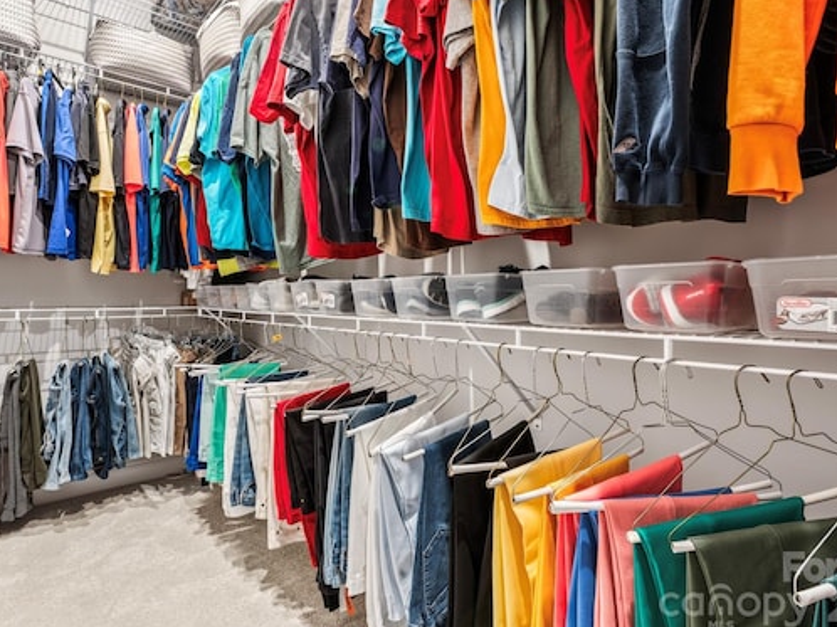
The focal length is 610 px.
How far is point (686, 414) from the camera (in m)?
1.457
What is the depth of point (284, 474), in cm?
181.5
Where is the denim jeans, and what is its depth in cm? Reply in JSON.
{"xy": [345, 490], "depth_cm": 162.0}
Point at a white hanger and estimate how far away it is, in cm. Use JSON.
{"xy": [814, 500], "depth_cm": 93.5}
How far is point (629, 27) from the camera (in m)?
0.926
